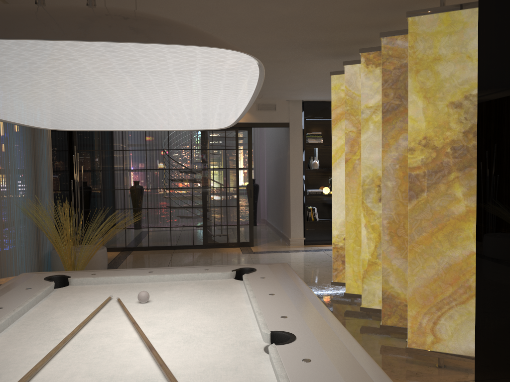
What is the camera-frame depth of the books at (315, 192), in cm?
817.7
